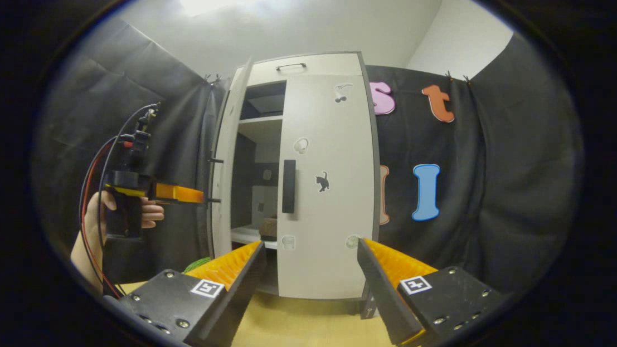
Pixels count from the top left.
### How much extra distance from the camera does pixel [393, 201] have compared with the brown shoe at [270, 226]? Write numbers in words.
twenty-two centimetres

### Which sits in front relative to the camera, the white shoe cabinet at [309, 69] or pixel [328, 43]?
the white shoe cabinet at [309, 69]

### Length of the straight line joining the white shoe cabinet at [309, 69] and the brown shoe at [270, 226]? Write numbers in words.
sixty-three centimetres

